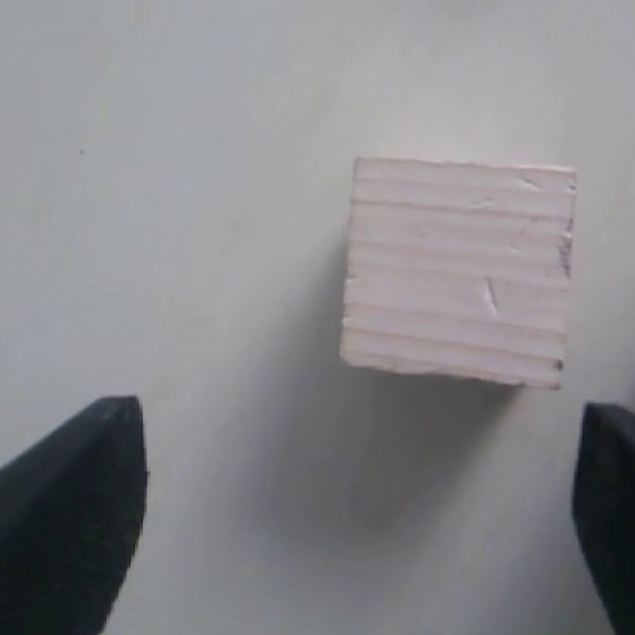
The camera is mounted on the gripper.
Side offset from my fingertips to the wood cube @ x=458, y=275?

right by 0.020 m

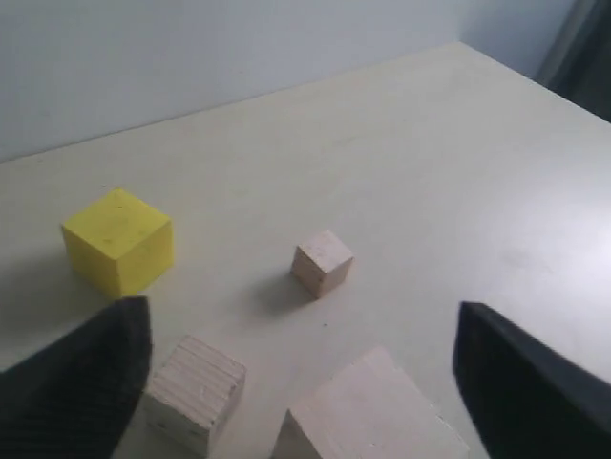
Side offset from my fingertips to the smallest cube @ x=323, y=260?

right by 0.016 m

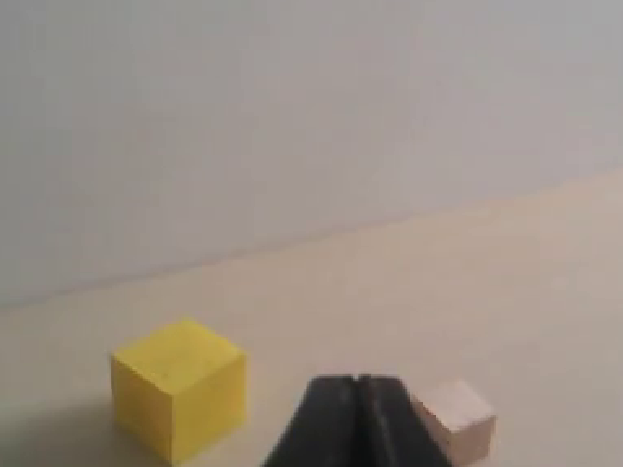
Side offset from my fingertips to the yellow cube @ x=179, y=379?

left by 0.107 m

